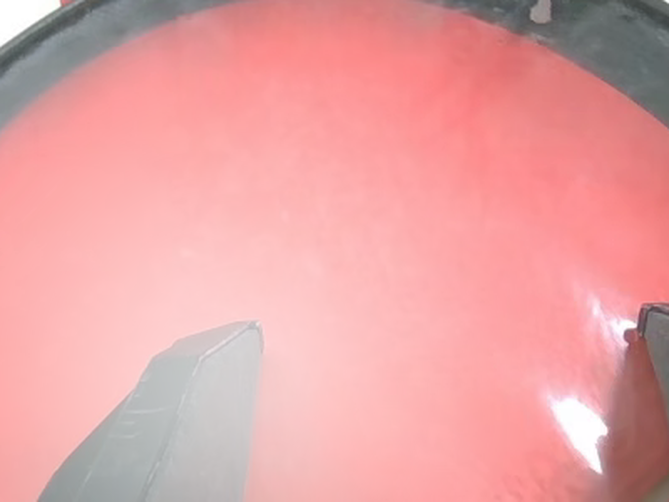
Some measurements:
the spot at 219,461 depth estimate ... 8.3 cm
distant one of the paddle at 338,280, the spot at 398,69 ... the spot at 398,69
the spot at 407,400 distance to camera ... 10.9 cm
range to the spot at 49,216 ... 13.8 cm
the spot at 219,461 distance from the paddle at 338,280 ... 4.6 cm
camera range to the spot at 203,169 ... 13.7 cm
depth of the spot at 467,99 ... 13.5 cm
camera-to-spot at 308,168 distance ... 13.4 cm
